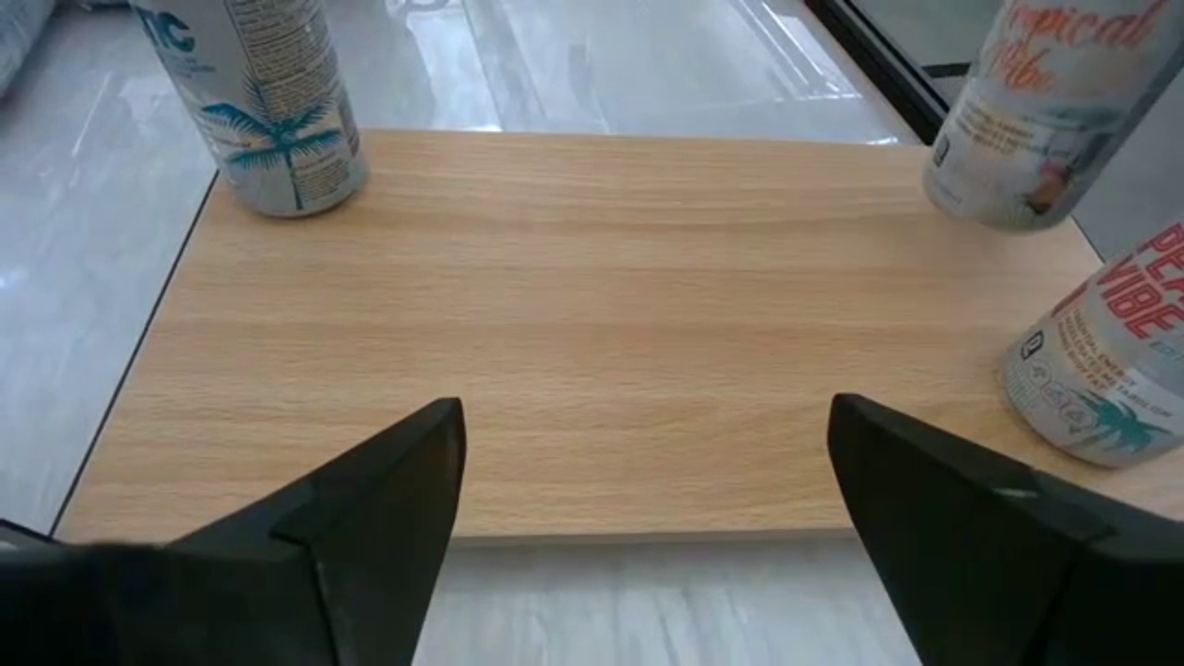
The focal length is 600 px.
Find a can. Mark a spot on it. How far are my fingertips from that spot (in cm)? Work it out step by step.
Where the fingertips would meet: pixel (649, 434), depth ≈ 10.9 cm
Can: pixel (245, 49), depth ≈ 18.9 cm
Forward = object depth - fingertip depth = 18.9 - 10.9 = 8.0 cm
Right of the fingertips ≈ -12.1 cm
Down from the fingertips ≈ -10.9 cm
Total distance = √(forward² + right² + down²) = √(8.0² + (-12.1)² + (-10.9)²) = 18.1 cm
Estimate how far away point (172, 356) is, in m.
0.216
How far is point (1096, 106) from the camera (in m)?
0.205
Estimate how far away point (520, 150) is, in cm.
29.1
